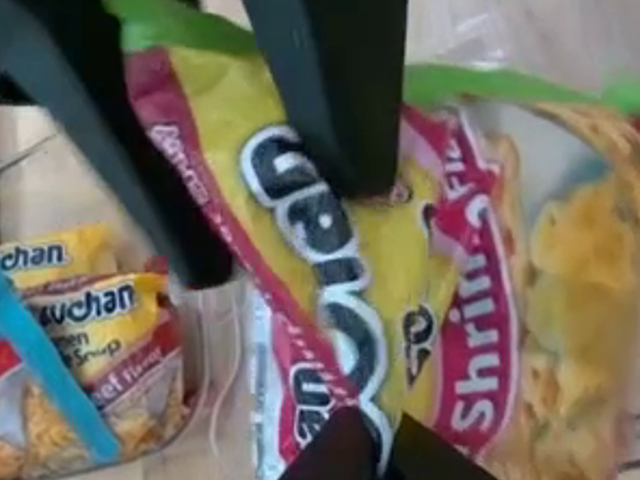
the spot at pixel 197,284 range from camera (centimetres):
12.4
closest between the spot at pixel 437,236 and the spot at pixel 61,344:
spot at pixel 437,236
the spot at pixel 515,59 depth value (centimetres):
33.4
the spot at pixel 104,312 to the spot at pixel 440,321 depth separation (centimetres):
23.4
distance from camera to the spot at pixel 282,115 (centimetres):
10.4
